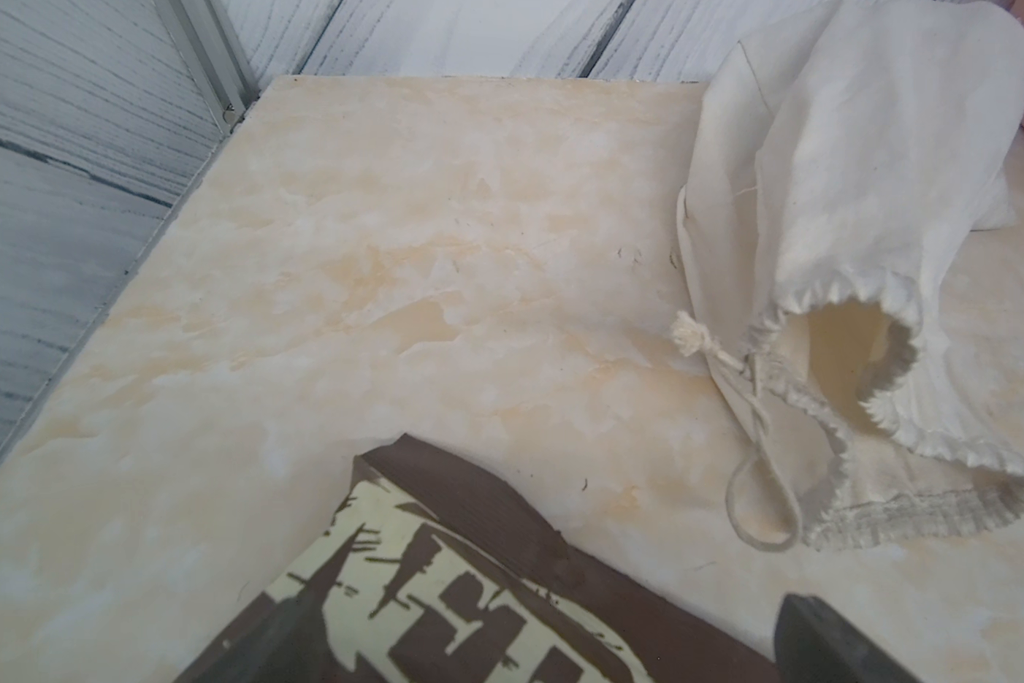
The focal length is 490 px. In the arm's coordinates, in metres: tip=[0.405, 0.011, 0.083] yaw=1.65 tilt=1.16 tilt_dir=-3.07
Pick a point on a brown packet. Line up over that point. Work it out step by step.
Brown packet: pixel (483, 634)
Spot straight below the gripper: (534, 642)
Offset right in the picture ≈ -0.012 m
Offset up in the picture ≈ 0.002 m
Picture right, in the arm's axes = (cos(yaw), sin(yaw)) = (cos(1.65), sin(1.65)) = (-0.079, 0.997)
Picture up, in the arm's axes = (-sin(yaw), cos(yaw)) = (-0.997, -0.079)
Move = offset right × picture right + offset up × picture up = -0.012 × (-0.079, 0.997) + 0.002 × (-0.997, -0.079) = (-0.001, -0.012) m
Goal = tip + move = (0.405, 0.011) + (-0.001, -0.012) = (0.404, -0.001) m
Distance to move = √((-0.001)² + (-0.012)²) = 0.012 m
Lined up to begin with (within 0.02 m)? 0.012 < 0.02, so yes
